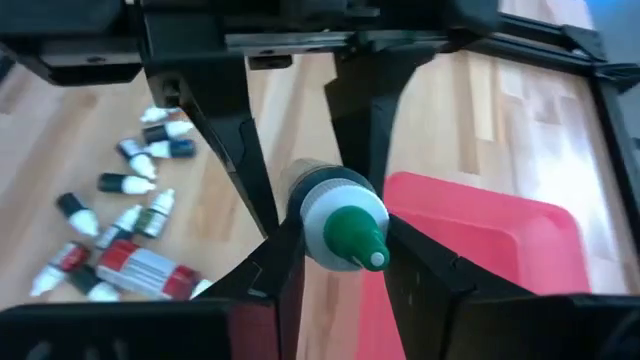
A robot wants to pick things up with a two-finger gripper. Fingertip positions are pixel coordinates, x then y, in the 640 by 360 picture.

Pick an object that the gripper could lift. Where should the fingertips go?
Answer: [[60, 232], [104, 204]]

